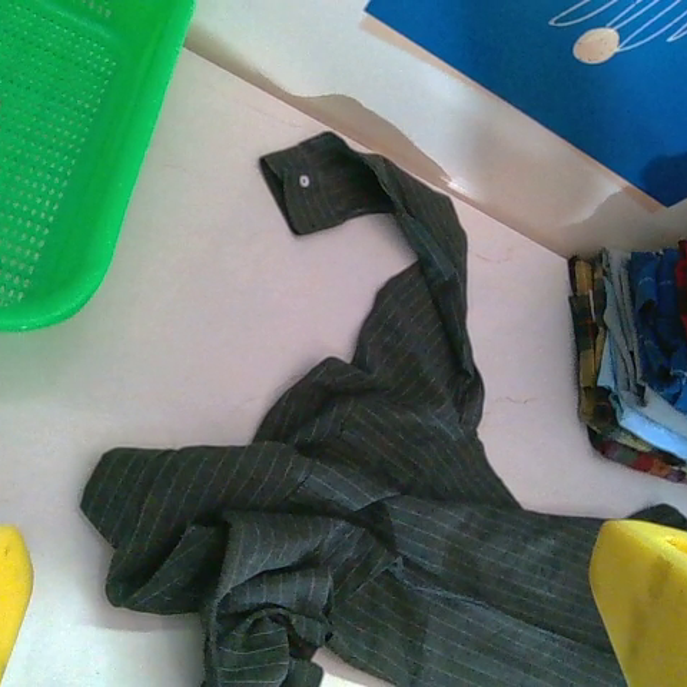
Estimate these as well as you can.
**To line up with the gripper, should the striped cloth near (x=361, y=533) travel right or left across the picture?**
left

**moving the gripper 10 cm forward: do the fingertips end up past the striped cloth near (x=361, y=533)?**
nope

